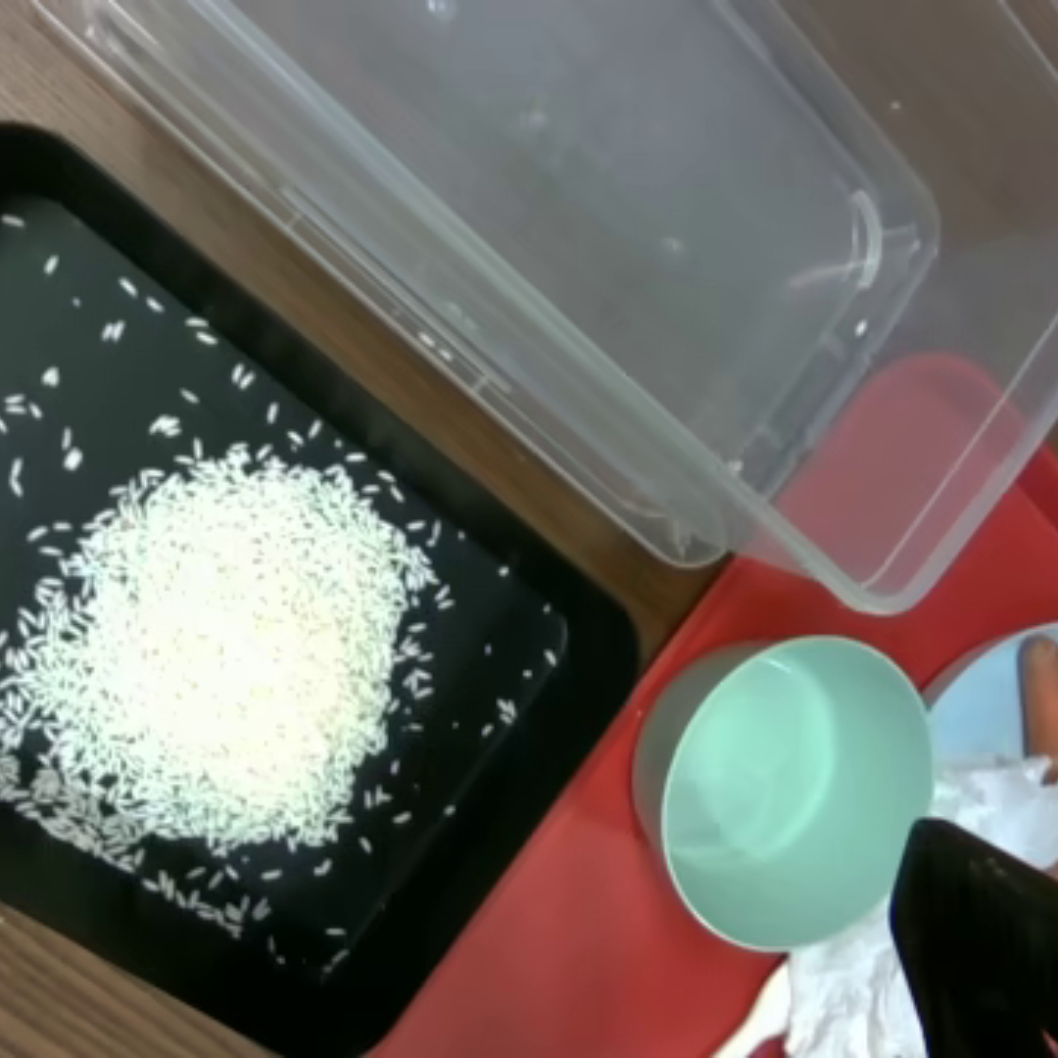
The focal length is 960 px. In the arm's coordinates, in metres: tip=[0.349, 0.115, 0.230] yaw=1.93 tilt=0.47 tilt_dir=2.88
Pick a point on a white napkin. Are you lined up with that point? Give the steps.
White napkin: at (1030, 818)
Where the gripper would land: (235, 579)
Error right in the picture ≈ 0.304 m
Error up in the picture ≈ -0.098 m
Picture right, in the arm's axes = (cos(yaw), sin(yaw)) = (cos(1.93), sin(1.93)) = (-0.352, 0.936)
Picture up, in the arm's axes = (-sin(yaw), cos(yaw)) = (-0.936, -0.352)
Move = error right × picture right + error up × picture up = 0.304 × (-0.352, 0.936) + (-0.098) × (-0.936, -0.352) = (-0.015, 0.319) m
Target = tip + move = (0.349, 0.115) + (-0.015, 0.319) = (0.334, 0.434) m
Distance to move = √((-0.015)² + 0.319²) = 0.319 m
Lined up (within 0.02 m)? 0.319 ≥ 0.02, so no
